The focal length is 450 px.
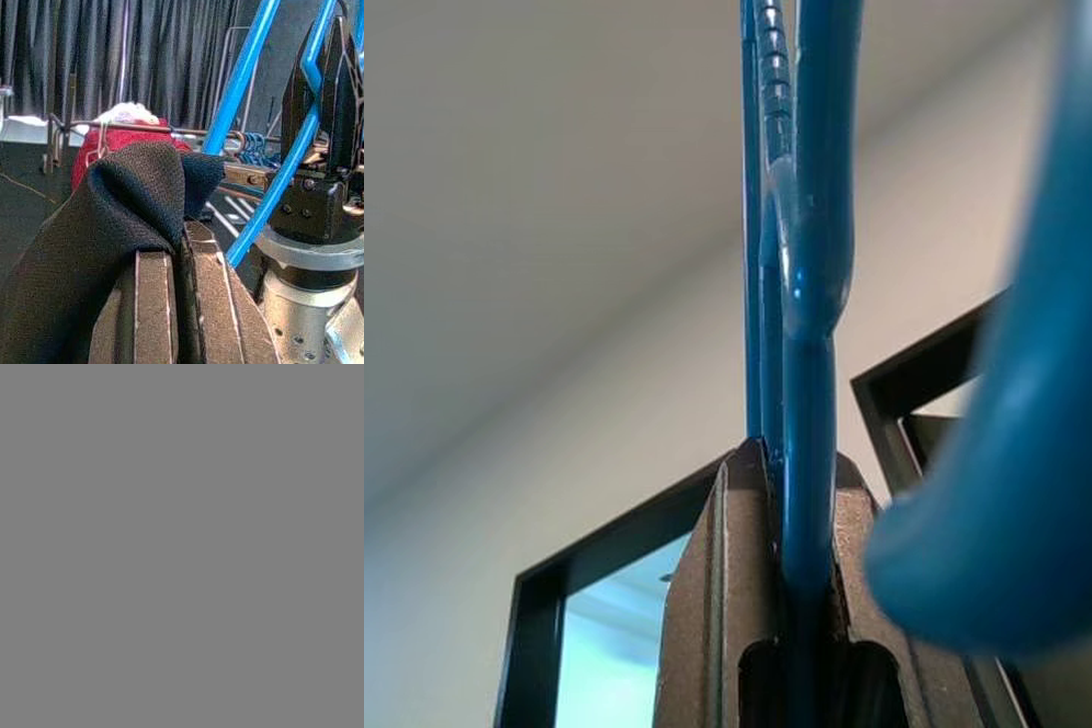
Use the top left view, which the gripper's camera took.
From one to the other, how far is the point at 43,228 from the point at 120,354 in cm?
4.9

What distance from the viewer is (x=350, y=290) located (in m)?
0.276

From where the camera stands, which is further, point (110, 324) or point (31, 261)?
point (31, 261)

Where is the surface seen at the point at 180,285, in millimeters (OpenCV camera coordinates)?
(0, 19, 81)

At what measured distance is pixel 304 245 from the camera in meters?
0.256

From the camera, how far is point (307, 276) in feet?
0.856

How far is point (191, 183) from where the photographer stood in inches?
4.24

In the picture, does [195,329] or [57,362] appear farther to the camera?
[57,362]

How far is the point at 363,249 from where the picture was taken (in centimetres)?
25.3

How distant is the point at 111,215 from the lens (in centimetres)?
8.7

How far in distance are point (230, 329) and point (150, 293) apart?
0.014m

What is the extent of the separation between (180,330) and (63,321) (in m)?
0.033

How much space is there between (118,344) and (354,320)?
256mm

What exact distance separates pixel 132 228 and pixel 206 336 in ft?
0.088

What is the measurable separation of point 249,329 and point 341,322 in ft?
0.764

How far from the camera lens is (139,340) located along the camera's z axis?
64mm

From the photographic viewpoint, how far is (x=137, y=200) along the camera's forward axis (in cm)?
9.0

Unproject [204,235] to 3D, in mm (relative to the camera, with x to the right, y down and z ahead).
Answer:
(4, 11, 91)

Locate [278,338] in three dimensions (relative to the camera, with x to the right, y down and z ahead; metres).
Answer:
(0.058, 0.096, 0.283)

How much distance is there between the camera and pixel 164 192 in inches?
3.66
